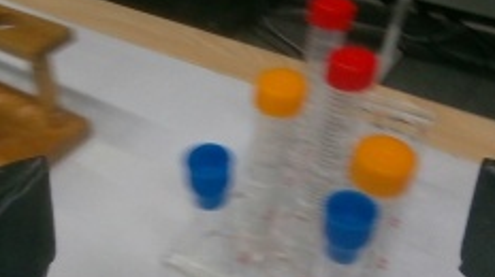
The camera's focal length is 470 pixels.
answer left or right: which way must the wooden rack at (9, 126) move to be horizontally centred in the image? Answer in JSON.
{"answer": "right"}
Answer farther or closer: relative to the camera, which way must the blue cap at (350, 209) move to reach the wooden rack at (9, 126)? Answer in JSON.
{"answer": "farther"}
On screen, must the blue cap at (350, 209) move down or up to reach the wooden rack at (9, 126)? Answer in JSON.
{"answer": "up"}
